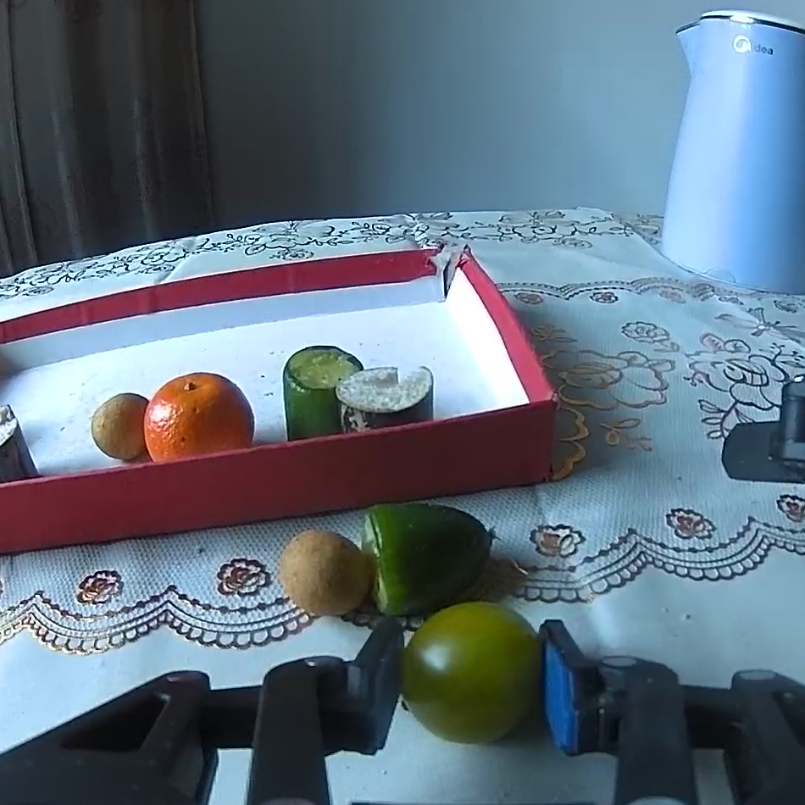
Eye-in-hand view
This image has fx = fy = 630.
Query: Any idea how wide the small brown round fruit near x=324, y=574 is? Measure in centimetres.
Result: I'd put it at 2.8 centimetres.
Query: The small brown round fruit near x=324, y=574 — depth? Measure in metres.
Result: 0.169 metres.
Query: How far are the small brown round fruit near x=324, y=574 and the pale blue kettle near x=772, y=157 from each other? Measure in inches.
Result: Approximately 17.7 inches.
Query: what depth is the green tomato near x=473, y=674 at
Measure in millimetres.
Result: The green tomato near x=473, y=674 sits about 129 millimetres away.
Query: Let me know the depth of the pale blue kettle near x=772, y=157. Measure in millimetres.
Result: It's 400 millimetres away.
